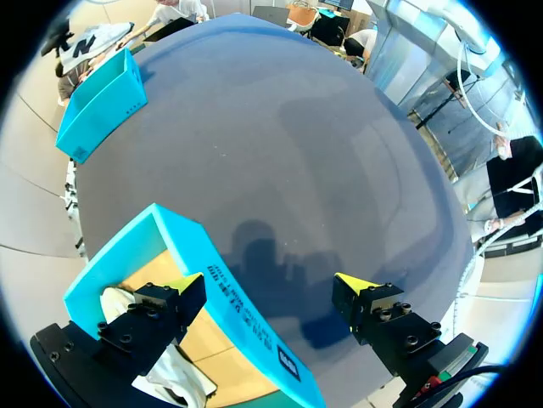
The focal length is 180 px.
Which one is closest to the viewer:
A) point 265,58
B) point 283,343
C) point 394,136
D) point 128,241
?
point 128,241

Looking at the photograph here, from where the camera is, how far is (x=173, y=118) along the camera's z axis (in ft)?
1.141

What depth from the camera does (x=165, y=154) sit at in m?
0.325

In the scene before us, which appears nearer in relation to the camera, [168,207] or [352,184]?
[168,207]

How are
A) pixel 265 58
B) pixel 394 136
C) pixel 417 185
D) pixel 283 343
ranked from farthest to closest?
pixel 265 58 → pixel 394 136 → pixel 417 185 → pixel 283 343

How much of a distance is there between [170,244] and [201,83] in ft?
1.475

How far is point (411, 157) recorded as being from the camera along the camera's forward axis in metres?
0.351

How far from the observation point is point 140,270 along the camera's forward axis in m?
0.263

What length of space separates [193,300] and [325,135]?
0.369 meters

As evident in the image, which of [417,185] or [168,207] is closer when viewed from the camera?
[168,207]

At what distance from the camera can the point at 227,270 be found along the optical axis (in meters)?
0.270

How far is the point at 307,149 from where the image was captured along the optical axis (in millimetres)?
336

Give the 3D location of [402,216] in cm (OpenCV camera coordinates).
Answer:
(28.9, 1.8, 31.3)

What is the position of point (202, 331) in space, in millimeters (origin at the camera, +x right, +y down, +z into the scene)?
(-120, 218, 246)

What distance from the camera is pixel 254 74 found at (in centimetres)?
39.0

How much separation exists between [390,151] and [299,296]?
1.256 feet

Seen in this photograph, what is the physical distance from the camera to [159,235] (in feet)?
0.687

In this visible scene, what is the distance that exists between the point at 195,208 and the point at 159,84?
45.2 cm

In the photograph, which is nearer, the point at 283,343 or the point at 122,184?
the point at 283,343

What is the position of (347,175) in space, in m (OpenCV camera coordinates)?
(0.153, -0.064, 0.327)

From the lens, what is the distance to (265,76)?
388 millimetres

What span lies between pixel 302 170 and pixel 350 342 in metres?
0.353

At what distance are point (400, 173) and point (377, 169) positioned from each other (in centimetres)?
7.7
